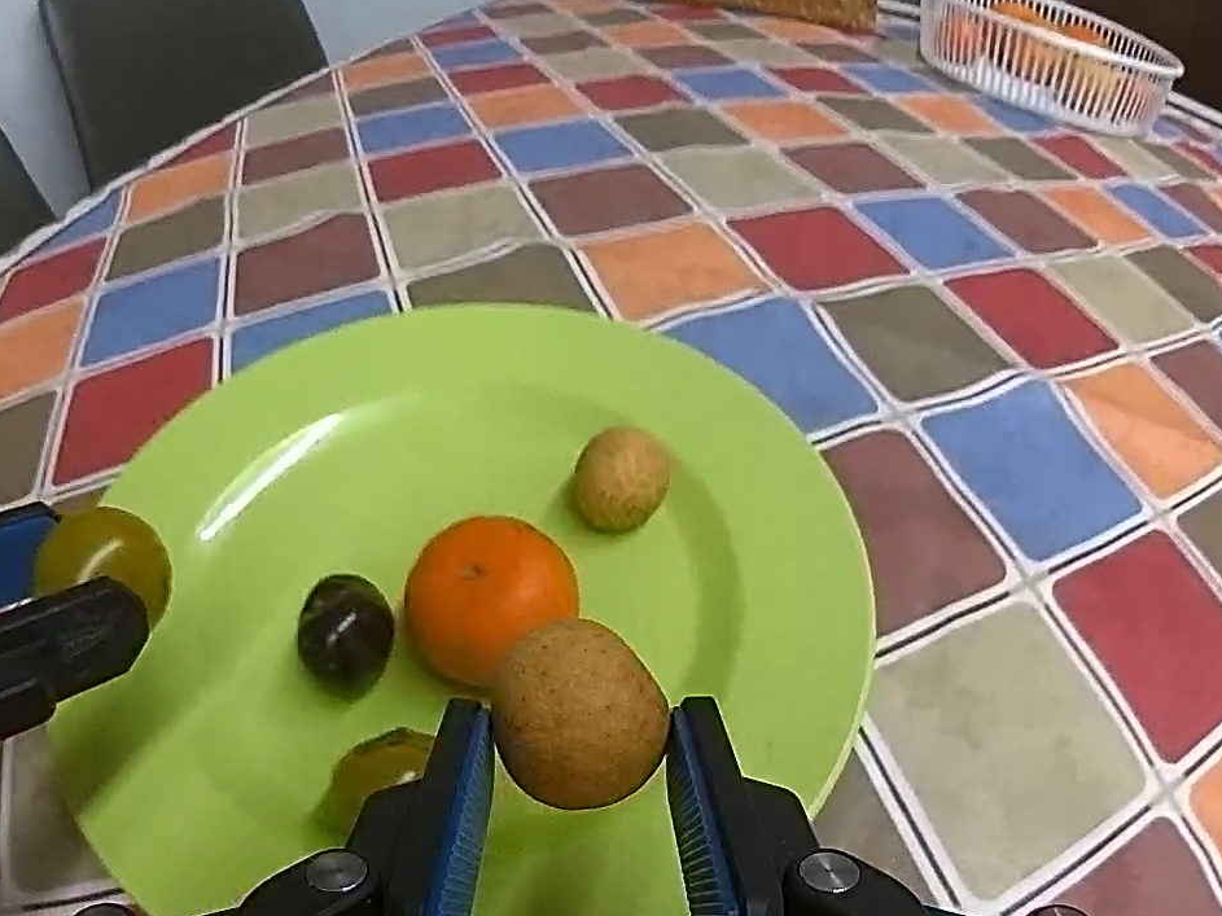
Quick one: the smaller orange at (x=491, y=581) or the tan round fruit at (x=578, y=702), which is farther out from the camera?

The smaller orange

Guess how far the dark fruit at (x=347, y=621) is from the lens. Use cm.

About 17.7 cm

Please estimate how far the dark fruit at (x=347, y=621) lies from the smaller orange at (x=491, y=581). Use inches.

About 1.4 in

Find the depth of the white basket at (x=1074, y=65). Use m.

About 0.499 m

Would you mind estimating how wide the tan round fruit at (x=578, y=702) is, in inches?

About 1.0 in

